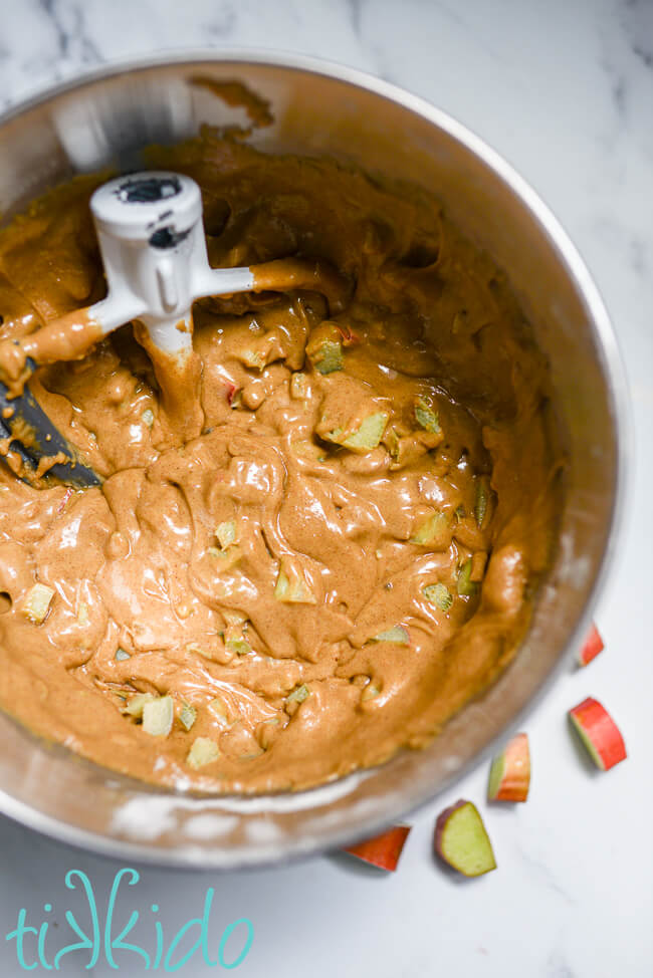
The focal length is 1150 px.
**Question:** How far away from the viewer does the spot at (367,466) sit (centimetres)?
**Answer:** 38.7

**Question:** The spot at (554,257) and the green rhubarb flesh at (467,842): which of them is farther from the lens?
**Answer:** green rhubarb flesh at (467,842)

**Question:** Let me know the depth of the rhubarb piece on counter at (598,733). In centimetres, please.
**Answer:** 37.5

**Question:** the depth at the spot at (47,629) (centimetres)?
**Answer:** 36.7

